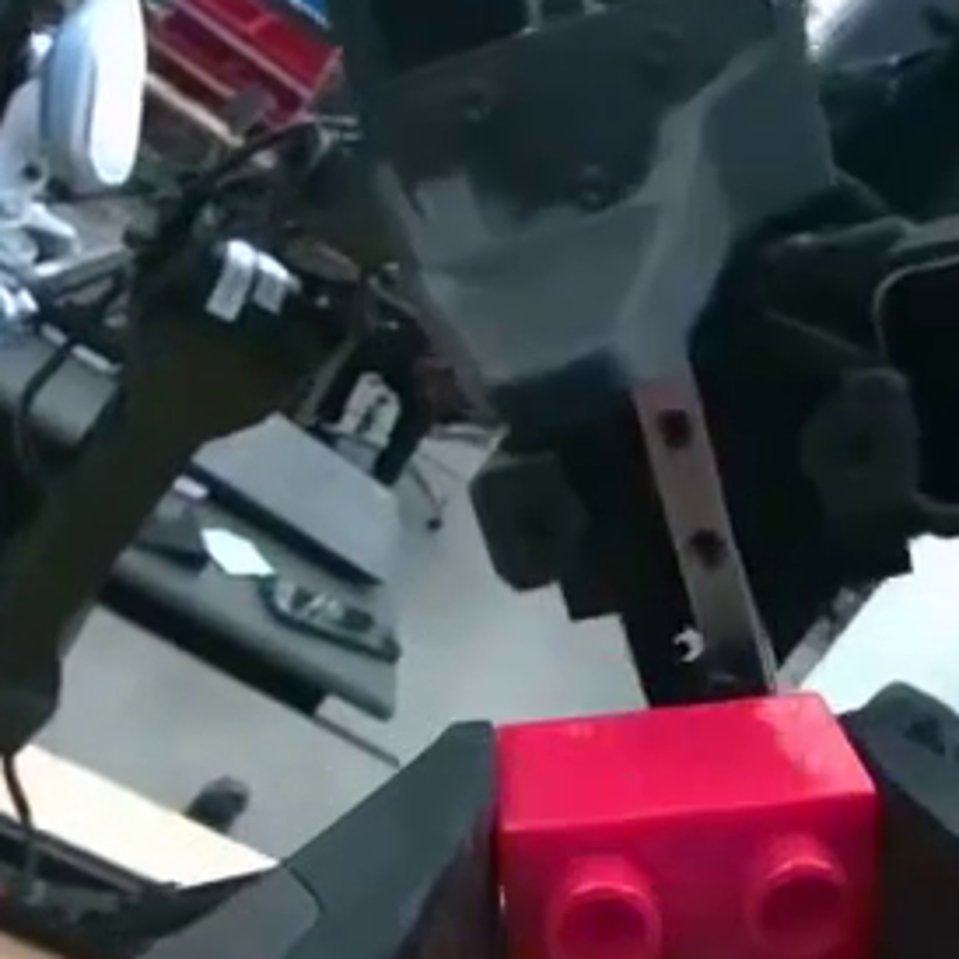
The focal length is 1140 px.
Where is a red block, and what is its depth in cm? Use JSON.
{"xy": [687, 813], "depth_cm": 9.4}
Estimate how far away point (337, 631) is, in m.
1.124
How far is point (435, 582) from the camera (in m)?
4.143
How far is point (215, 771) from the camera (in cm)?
249.8
